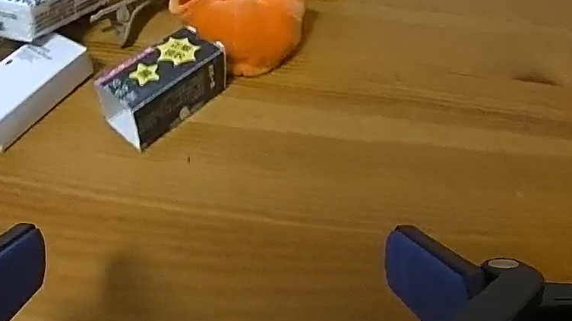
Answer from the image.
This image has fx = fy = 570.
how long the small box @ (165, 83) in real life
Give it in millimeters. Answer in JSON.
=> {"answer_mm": 57}
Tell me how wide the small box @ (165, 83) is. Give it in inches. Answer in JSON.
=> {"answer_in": 1.3}
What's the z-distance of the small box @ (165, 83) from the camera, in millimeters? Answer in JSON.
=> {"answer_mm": 228}
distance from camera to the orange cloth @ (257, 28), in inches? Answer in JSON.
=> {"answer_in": 10.1}
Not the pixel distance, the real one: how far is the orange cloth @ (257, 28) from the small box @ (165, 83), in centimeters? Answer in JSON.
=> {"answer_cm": 5.5}
